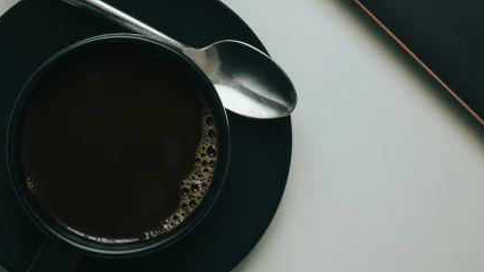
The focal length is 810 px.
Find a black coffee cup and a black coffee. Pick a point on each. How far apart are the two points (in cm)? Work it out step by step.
Black coffee cup: at (68, 240), depth ≈ 32.7 cm
Black coffee: at (117, 144), depth ≈ 35.3 cm
Offset in the image plane ≈ 4.0 cm
Depth offset = 35.3 − 32.7 = 2.6 cm
Total distance = √(offset in the image plane² + depth offset²) = √(4.0² + 2.6²) = 4.8 cm
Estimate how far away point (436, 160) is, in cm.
40.1
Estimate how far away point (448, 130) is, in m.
0.400
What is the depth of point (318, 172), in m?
0.394
